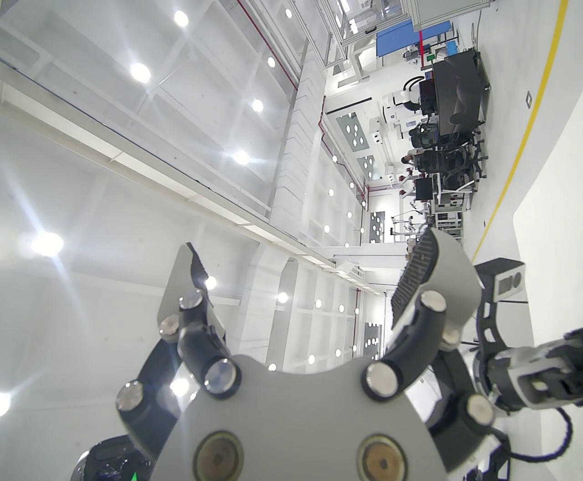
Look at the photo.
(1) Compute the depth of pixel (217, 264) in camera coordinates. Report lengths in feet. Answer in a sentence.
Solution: Pixel (217, 264) has a depth from the camera of 13.4 ft.
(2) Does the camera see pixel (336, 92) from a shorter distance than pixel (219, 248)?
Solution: Nope.
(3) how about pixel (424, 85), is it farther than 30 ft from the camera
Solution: Nope.
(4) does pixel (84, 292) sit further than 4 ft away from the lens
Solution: Yep.
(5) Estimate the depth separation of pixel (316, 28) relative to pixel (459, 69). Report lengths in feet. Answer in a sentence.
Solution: Measured from the camera, pixel (316, 28) sits behind pixel (459, 69) by 7.3 ft.
